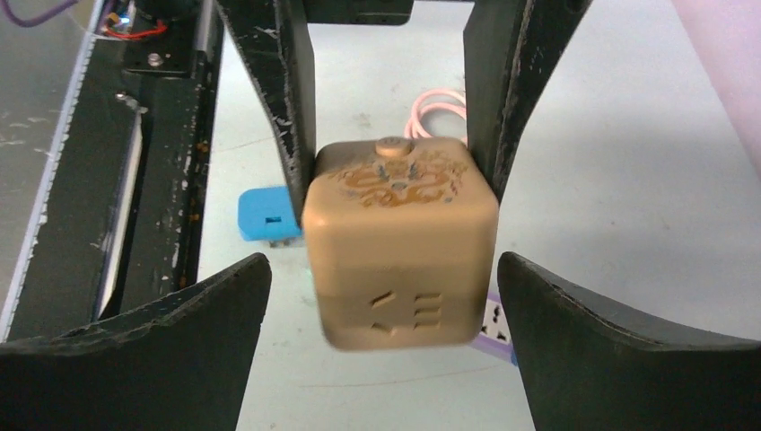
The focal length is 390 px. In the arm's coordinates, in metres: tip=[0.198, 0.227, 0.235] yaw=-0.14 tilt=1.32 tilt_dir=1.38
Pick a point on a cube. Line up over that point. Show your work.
Cube: at (399, 242)
Going straight down, the gripper lands at: (381, 262)
Error right in the image ≈ -0.002 m
Error up in the image ≈ -0.007 m (measured parallel to the ground, though from here the point appears above the landing spot)
Image right, in the arm's axes = (cos(yaw), sin(yaw)) = (cos(-0.14), sin(-0.14)) = (0.990, -0.140)
Image up, in the arm's axes = (-sin(yaw), cos(yaw)) = (0.140, 0.990)
Move = error right × image right + error up × image up = -0.002 × (0.990, -0.140) + (-0.007) × (0.140, 0.990) = (-0.003, -0.007) m
Target = tip + move = (0.198, 0.227) + (-0.003, -0.007) = (0.195, 0.220) m
Length of the move = √((-0.003)² + (-0.007)²) = 0.008 m
Lined up before moving (within 0.02 m)? 0.008 < 0.02, so yes
